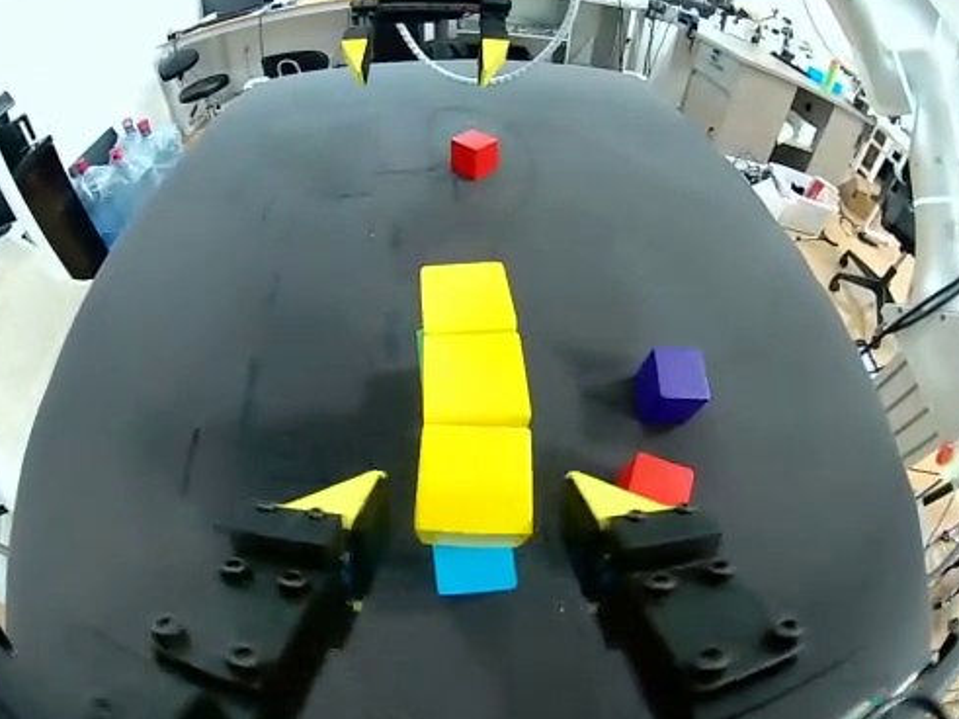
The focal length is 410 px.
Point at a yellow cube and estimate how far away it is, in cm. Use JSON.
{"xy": [475, 481], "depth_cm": 10.2}
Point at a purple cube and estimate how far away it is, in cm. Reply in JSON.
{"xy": [670, 383], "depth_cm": 18.8}
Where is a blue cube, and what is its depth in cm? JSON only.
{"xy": [465, 569], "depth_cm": 13.5}
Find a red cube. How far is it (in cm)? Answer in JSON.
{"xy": [665, 481], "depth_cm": 15.7}
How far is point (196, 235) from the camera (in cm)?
29.4
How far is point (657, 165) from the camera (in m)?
0.385
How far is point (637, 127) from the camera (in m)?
0.440
